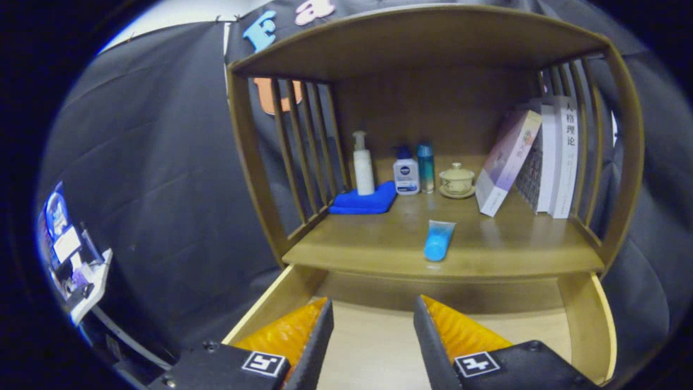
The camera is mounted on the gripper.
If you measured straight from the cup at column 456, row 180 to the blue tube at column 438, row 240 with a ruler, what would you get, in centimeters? About 22.6 cm apart.
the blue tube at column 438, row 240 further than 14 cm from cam yes
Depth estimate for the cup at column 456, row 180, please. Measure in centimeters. Estimated at 45.4 cm.
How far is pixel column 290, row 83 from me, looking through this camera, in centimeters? The depth is 41.0 cm.
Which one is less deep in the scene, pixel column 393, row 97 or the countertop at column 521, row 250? The countertop at column 521, row 250 is nearer.
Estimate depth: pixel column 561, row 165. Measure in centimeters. Roughly 25.7 cm from the viewpoint.
